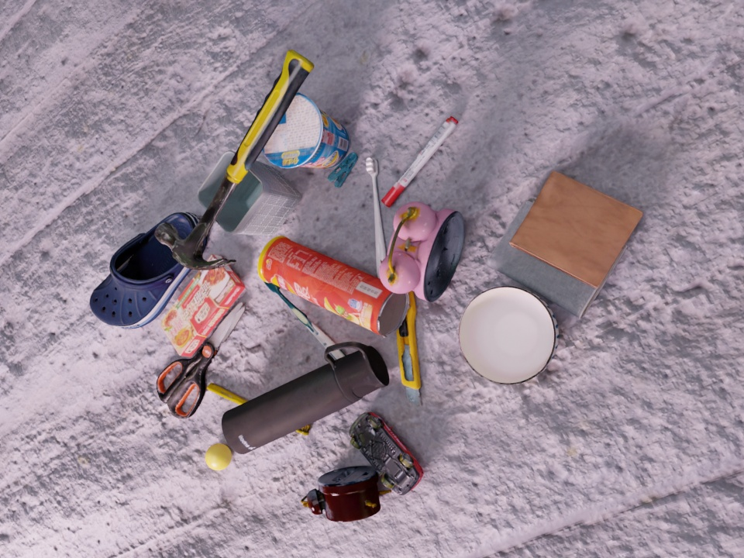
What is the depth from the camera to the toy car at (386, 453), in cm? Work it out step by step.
Edge pixels: (357, 417), (412, 488)
Real size parallel to the image plane ≈ 12.0 cm
Size in pixels = √((412 - 357)² + (488 - 417)²) = 90 px
Focal length ≈ 710 px
Distance = focal length · real size / size in pixels = 710 · 12.0 / 90 = 94.7 cm
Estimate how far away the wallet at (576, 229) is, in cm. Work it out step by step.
Edge pixels: (532, 204), (622, 249)
Real size parallel to the image plane ≈ 11.6 cm
Size in pixels = √((622 - 532)² + (249 - 204)²) = 101 px
Distance = focal length · real size / size in pixels = 710 · 11.6 / 101 = 81.5 cm
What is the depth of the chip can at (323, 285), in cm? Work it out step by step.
Edge pixels: (261, 250), (404, 317)
Real size parallel to the image plane ≈ 21.5 cm
Size in pixels = √((404 - 261)² + (317 - 250)²) = 158 px
Distance = focal length · real size / size in pixels = 710 · 21.5 / 158 = 96.6 cm
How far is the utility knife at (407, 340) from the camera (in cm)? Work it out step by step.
Edge pixels: (409, 292), (416, 403)
Real size parallel to the image plane ≈ 14.8 cm
Size in pixels = √((416 - 409)² + (403 - 292)²) = 111 px
Distance = focal length · real size / size in pixels = 710 · 14.8 / 111 = 94.7 cm
